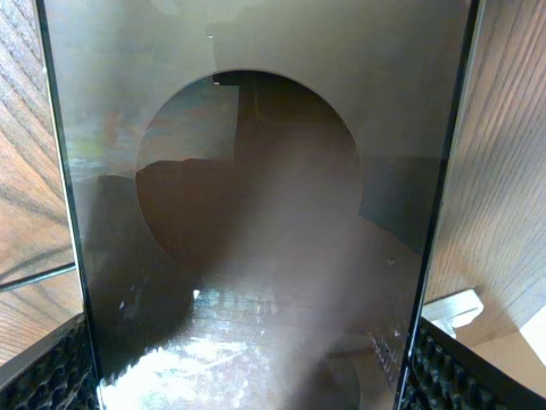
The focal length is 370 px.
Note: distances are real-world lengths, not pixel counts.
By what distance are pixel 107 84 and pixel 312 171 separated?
0.042 meters

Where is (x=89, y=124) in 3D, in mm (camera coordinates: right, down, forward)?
(-36, -16, 71)

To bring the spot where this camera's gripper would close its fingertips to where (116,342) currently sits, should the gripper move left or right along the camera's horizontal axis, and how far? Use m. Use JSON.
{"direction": "left", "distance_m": 0.034}

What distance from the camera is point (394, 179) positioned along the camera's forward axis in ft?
0.242

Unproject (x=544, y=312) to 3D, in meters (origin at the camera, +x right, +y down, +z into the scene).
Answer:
(0.551, 0.219, 0.766)

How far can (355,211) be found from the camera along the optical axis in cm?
7.7

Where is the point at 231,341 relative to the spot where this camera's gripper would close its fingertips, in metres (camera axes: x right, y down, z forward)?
(-0.005, -0.001, -0.007)

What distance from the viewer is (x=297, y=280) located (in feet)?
0.272

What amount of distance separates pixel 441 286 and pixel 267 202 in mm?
470

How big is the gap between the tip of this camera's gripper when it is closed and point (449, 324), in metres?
0.491

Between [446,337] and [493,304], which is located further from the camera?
[493,304]

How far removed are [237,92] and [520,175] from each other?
0.325 m

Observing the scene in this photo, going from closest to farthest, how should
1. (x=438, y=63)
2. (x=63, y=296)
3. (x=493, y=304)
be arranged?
1. (x=438, y=63)
2. (x=63, y=296)
3. (x=493, y=304)

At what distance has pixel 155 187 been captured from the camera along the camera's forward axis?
7.6 cm

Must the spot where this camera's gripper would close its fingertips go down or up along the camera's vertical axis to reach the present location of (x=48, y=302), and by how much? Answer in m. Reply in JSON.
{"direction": "down", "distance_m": 0.038}

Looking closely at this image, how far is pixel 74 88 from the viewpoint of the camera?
6.8cm

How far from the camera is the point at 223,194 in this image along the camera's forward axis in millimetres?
76

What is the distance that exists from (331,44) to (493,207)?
0.340 meters

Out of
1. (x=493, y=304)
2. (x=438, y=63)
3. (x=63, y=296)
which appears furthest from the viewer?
(x=493, y=304)

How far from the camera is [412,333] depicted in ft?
0.278

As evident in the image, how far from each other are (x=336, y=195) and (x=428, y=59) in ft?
0.096

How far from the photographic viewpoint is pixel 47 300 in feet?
0.869

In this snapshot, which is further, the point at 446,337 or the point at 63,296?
the point at 63,296

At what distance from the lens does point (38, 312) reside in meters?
0.273

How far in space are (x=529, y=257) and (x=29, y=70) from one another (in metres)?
0.570

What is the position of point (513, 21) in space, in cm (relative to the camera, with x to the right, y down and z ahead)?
(12.0, -9.2, 18.8)

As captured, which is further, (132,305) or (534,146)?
(534,146)
